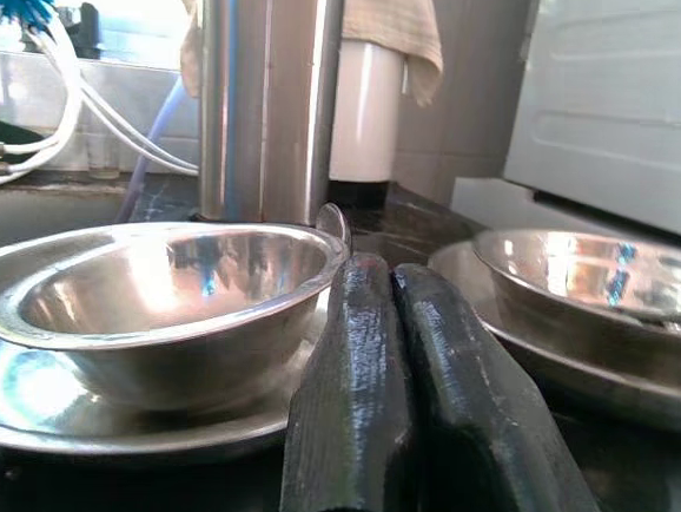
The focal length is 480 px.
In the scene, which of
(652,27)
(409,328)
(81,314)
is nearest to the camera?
(409,328)

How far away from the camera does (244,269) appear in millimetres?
223

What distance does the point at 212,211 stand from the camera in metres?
0.386

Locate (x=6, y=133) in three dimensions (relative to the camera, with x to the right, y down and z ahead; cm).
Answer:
(-36.0, -13.2, 49.9)

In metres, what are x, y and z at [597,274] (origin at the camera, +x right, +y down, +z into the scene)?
(0.151, 0.011, 0.277)

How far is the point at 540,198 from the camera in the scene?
1.725ft

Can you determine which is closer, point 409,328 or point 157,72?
point 409,328

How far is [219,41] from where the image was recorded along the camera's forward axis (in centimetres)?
34.9

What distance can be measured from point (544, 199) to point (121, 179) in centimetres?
47.4

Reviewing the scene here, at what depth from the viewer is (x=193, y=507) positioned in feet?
0.445

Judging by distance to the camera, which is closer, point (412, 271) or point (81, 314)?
point (412, 271)

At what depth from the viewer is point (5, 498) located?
0.435 feet

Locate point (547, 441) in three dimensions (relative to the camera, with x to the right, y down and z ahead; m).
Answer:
(0.025, 0.023, 0.058)

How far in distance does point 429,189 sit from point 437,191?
1.5cm

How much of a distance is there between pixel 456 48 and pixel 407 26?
0.674 ft

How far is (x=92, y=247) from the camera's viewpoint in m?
0.224

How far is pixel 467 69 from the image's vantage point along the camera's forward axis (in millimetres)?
658

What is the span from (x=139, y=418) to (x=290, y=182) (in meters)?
0.247

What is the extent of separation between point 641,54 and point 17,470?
1.650 feet

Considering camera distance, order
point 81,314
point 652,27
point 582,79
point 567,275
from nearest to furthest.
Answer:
point 81,314
point 567,275
point 652,27
point 582,79

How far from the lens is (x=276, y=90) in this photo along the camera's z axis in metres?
0.354

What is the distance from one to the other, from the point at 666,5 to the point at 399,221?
286 millimetres

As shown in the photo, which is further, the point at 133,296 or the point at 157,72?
the point at 157,72
